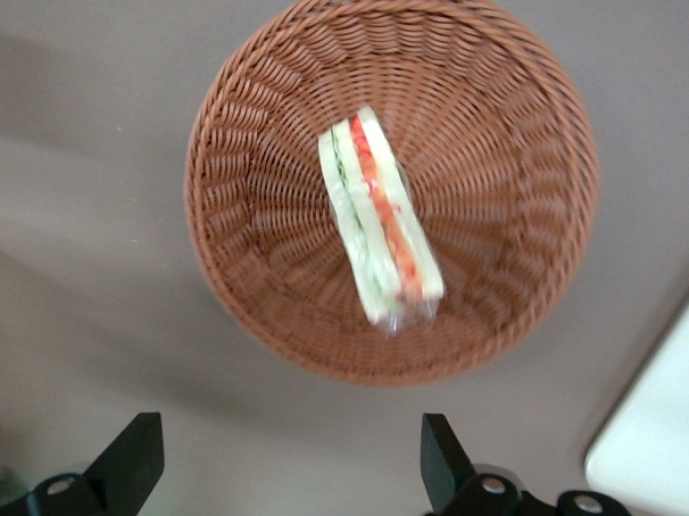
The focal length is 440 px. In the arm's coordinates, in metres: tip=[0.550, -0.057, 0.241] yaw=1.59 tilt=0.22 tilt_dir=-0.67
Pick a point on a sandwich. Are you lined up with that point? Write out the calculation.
Sandwich: pixel (380, 223)
Where the gripper would land: (349, 252)
Gap right in the picture ~ 0.027 m
Gap up in the picture ~ 0.043 m
Picture right, in the arm's axes = (cos(yaw), sin(yaw)) = (cos(1.59), sin(1.59)) = (-0.019, 1.000)
Picture up, in the arm's axes = (-sin(yaw), cos(yaw)) = (-1.000, -0.019)
Move = gap right * picture right + gap up * picture up = 0.027 * (-0.019, 1.000) + 0.043 * (-1.000, -0.019) = (-0.044, 0.026) m
Goal = tip + move = (0.550, -0.057) + (-0.044, 0.026) = (0.506, -0.031) m
Length of the move = sqrt((-0.044)**2 + 0.026**2) = 0.051 m
Lined up (within 0.02 m)? 0.051 >= 0.02, so no
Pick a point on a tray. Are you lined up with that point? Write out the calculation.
Tray: pixel (648, 438)
Where the gripper would land: (349, 252)
Gap right in the picture ~ 0.281 m
Gap up in the picture ~ -0.175 m
Picture right, in the arm's axes = (cos(yaw), sin(yaw)) = (cos(1.59), sin(1.59)) = (-0.019, 1.000)
Picture up, in the arm's axes = (-sin(yaw), cos(yaw)) = (-1.000, -0.019)
Move = gap right * picture right + gap up * picture up = 0.281 * (-0.019, 1.000) + (-0.175) * (-1.000, -0.019) = (0.170, 0.284) m
Goal = tip + move = (0.550, -0.057) + (0.170, 0.284) = (0.720, 0.227) m
Length of the move = sqrt(0.170**2 + 0.284**2) = 0.331 m
Lined up (within 0.02 m)? 0.331 >= 0.02, so no
